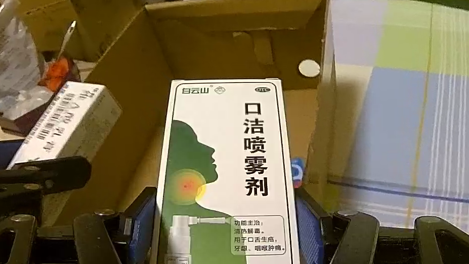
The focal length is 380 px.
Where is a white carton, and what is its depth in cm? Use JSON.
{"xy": [224, 233], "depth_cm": 12.1}
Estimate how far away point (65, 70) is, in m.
1.063
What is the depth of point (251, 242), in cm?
11.9
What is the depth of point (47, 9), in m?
1.109
